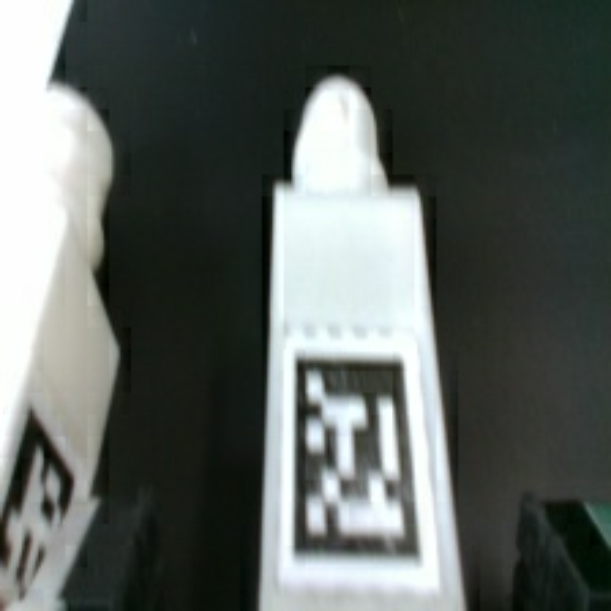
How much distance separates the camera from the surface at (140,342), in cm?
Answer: 11.2
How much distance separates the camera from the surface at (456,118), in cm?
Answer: 14.3
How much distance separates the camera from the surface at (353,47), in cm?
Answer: 15.2
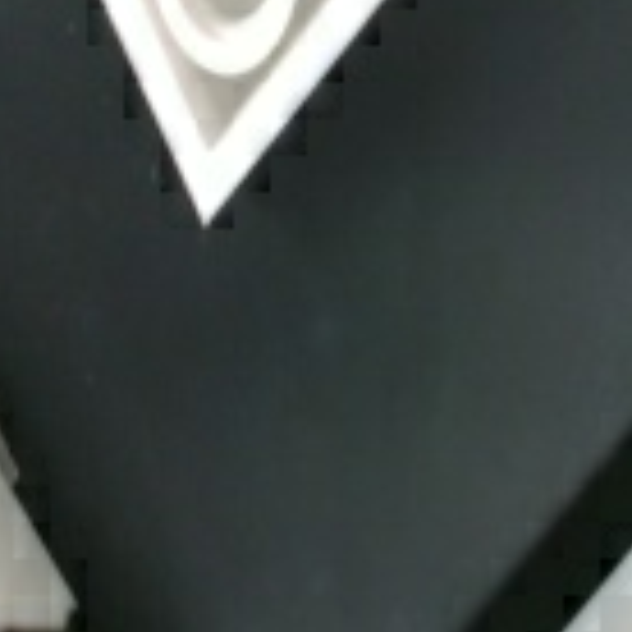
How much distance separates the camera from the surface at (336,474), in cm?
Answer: 20.1
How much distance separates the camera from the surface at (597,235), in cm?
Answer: 19.0
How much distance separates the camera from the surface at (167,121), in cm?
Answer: 15.7
